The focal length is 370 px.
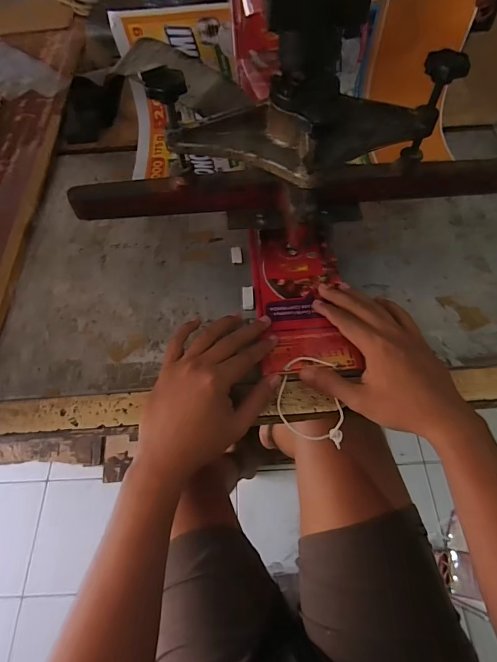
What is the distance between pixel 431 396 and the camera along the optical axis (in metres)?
0.325

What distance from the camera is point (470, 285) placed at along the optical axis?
0.439 meters

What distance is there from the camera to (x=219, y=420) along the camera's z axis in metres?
0.332

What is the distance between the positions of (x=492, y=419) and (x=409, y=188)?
1166 mm

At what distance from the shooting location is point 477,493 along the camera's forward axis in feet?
1.029

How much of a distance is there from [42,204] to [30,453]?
1031 mm

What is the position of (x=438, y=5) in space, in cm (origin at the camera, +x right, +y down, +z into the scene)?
(23.8, -40.8, 46.3)

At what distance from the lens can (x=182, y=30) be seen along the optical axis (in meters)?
0.511

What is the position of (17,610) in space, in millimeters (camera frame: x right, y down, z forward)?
(-660, 799, 1057)

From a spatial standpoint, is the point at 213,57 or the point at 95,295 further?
the point at 213,57

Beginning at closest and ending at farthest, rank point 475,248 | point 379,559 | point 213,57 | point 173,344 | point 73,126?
point 173,344
point 379,559
point 475,248
point 213,57
point 73,126

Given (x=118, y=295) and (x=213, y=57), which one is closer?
(x=118, y=295)

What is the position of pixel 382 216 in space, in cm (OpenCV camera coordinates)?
(17.5, -15.0, 48.4)

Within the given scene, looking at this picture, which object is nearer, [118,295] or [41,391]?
[41,391]

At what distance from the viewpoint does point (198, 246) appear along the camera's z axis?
47.6 centimetres

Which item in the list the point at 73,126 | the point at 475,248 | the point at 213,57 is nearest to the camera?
the point at 475,248

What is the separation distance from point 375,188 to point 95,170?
0.413 metres

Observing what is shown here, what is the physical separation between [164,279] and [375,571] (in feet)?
1.344

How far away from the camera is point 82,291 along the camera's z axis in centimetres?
44.4

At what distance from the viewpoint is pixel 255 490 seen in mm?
1158

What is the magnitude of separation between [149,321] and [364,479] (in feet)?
1.040

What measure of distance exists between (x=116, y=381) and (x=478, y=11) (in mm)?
637

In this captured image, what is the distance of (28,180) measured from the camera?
1.762 ft
